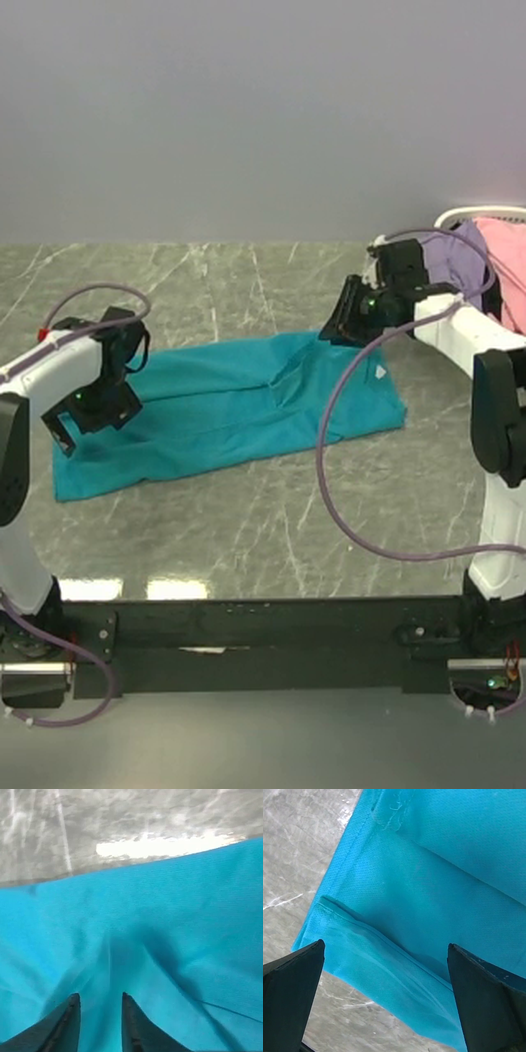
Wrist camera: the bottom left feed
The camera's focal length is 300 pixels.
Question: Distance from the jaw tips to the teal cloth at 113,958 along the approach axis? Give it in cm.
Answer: 5.7

